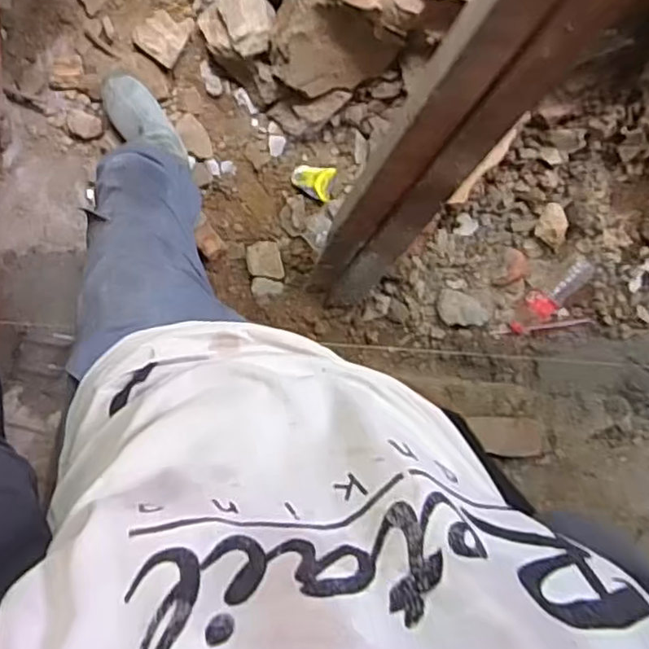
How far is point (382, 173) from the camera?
1033 millimetres

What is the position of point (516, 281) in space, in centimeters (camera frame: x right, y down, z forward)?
(42.4, -12.6, 156.4)

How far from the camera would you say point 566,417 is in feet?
5.448

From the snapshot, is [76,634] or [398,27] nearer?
[76,634]

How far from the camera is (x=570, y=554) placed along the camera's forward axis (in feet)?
1.181

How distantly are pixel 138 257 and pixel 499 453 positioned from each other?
1.178 metres

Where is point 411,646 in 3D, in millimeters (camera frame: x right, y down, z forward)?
(26, 110, 265)

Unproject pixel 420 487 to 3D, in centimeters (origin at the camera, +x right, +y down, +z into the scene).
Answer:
(4.2, 7.3, 34.4)

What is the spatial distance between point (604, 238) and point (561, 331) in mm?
235

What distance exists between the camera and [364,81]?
1.245m

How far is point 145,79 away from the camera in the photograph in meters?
1.199

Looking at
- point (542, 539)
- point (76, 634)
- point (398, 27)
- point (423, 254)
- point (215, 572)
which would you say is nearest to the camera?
point (76, 634)

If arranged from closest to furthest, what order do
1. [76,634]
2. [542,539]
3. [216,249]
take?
[76,634] → [542,539] → [216,249]

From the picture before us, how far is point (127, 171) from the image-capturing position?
0.762 meters

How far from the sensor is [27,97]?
3.822ft

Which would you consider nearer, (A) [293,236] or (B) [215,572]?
(B) [215,572]

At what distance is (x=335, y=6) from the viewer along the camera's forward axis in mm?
1019

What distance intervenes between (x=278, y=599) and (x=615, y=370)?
1.524m

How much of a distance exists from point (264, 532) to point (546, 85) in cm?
75.8

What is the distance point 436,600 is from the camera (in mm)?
288

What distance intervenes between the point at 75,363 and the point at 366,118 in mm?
926

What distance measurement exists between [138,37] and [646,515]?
5.355 feet

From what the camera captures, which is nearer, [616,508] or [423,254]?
[423,254]
